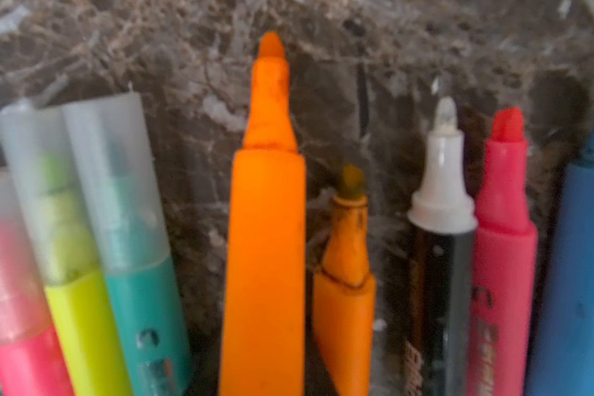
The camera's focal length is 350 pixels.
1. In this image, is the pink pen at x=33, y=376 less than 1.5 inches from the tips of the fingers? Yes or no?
No.
